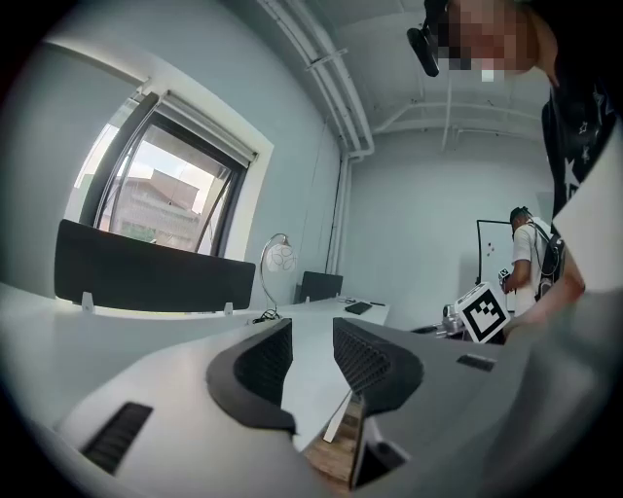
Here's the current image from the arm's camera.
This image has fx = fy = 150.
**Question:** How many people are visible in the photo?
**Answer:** There are two people visible.

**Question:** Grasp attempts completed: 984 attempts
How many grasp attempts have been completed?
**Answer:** A total of 984 grasp attempts have been completed.

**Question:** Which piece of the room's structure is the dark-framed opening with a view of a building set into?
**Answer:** The wall on the left.

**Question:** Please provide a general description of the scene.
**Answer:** The photo shows a pale room with white work surfaces, dark divider panels and pipes running along the wall and ceiling, seen through a wide-angle lens. Two black gripper jaws are in the foreground. A person leans in at the right, and another person in a white top stands farther back.

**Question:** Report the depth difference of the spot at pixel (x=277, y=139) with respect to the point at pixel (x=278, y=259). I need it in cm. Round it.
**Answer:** 29

